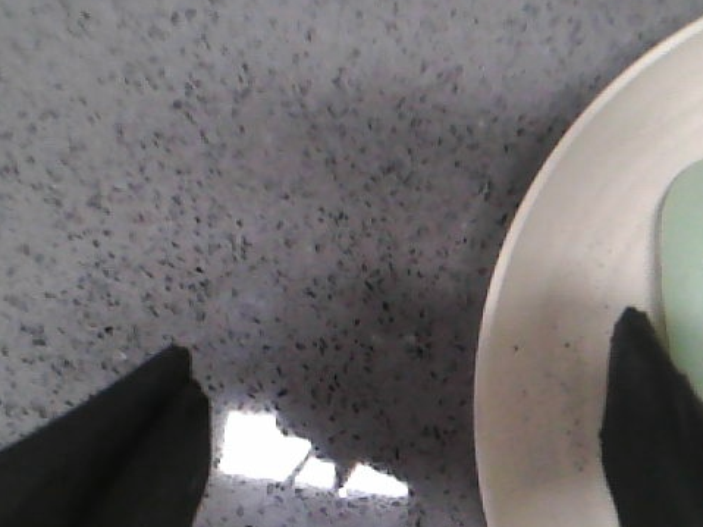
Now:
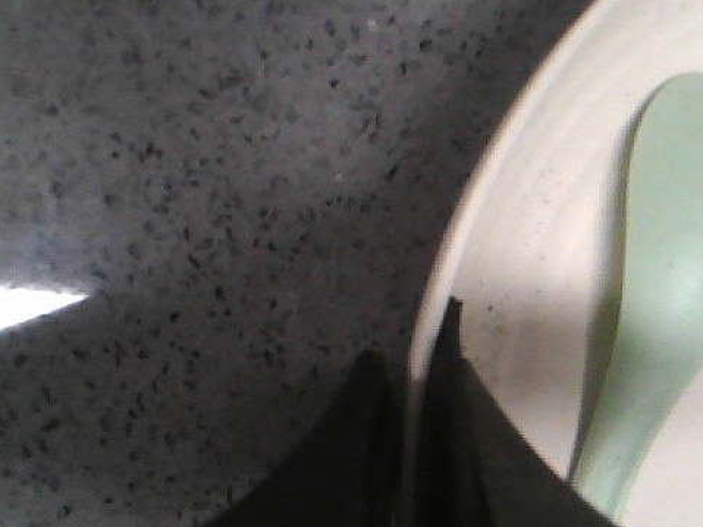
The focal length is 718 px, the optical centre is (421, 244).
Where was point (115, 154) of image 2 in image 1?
[321, 217]
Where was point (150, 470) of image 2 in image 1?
[344, 429]
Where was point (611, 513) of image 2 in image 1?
out of view
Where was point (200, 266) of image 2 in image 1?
[373, 286]
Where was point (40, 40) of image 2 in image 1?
[280, 153]
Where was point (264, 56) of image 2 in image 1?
[411, 147]
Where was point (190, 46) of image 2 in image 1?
[364, 146]
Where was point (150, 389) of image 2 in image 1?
[343, 371]
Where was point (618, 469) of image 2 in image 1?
out of view
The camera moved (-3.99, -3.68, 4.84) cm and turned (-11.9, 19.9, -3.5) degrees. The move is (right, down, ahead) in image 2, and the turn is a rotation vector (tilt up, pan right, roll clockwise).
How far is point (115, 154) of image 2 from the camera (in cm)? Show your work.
In image 1: (321, 217)
Lens distortion: small
Corrected for the turn = (321, 217) rotated by (11.9, -19.9, 3.5) degrees = (40, 34)
Parallax in y = 34 − 154 = -120 px
Pixels from centre = 34 − 244 = -210 px
Depth = (focal length × move down − pixels from centre × move ahead) ÷ parallax = (718 × (-3.68) − (-210) × 4.84) ÷ (-120) = (-2642.24 − (-1016.4)) ÷ (-120) = -1625.84 ÷ (-120) = 13.5 cm
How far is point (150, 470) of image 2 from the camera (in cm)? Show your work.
In image 1: (344, 429)
Lens distortion: small
Corrected for the turn = (344, 429) rotated by (11.9, -19.9, 3.5) degrees = (69, 272)
Parallax in y = 272 − 470 = -198 px
Pixels from centre = 272 − 244 = 28 px
Depth = (focal length × move down − pixels from centre × move ahead) ÷ parallax = (718 × (-3.68) − 28 × 4.84) ÷ (-198) = (-2642.24 − 135.52) ÷ (-198) = -2777.76 ÷ (-198) = 14.0 cm
